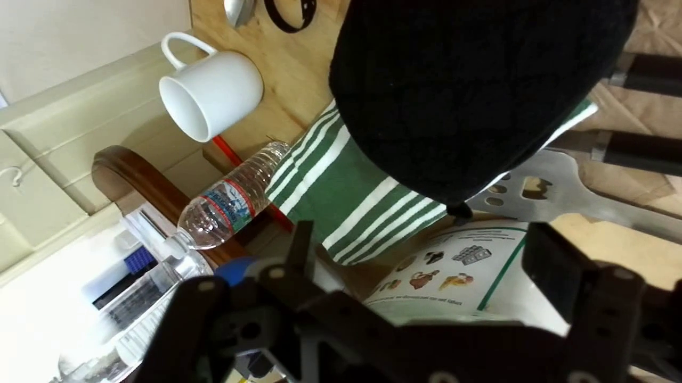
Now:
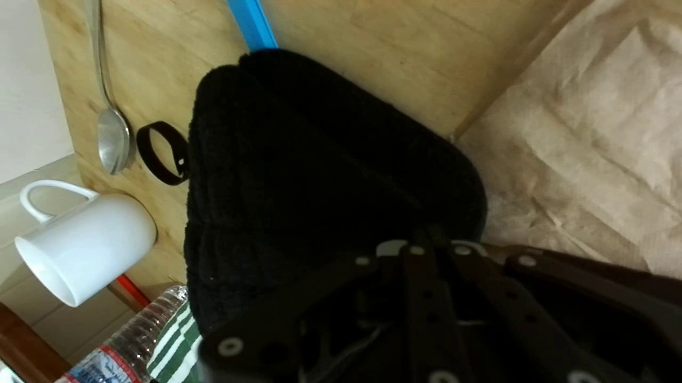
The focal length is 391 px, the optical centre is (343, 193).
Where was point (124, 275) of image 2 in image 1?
[224, 138]
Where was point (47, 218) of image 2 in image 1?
[182, 65]
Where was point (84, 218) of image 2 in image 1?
[211, 67]
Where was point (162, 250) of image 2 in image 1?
[266, 108]
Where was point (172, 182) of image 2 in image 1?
[292, 30]
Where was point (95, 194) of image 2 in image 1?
[214, 51]
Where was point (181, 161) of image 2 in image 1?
[305, 6]
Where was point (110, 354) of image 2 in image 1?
[231, 184]
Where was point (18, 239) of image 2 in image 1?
[163, 80]
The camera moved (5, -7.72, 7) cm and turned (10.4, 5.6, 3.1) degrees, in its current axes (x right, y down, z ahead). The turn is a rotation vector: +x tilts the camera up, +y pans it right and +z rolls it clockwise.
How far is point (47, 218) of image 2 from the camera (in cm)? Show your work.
Same point in image 1: (182, 65)
Lens distortion: small
With the camera's turn undone = (182, 65) rotated by (-10.4, -5.6, -3.1) degrees = (138, 146)
Parallax in x = 138 - 47 = 91 px
Pixels from centre = 138 - 343 = -205 px
Depth = (focal length * move right - pixels from centre * move ahead) / parallax = (391 * 5 - (-205) * 7) / 91 = (1955 - (-1435)) / 91 = 3390 / 91 = 37.3 cm
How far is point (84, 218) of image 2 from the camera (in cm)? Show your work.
Same point in image 1: (211, 67)
Lens distortion: small
With the camera's turn undone = (211, 67) rotated by (-10.4, -5.6, -3.1) degrees = (168, 147)
Parallax in x = 168 - 84 = 84 px
Pixels from centre = 168 - 343 = -175 px
Depth = (focal length * move right - pixels from centre * move ahead) / parallax = (391 * 5 - (-175) * 7) / 84 = (1955 - (-1225)) / 84 = 3180 / 84 = 37.9 cm
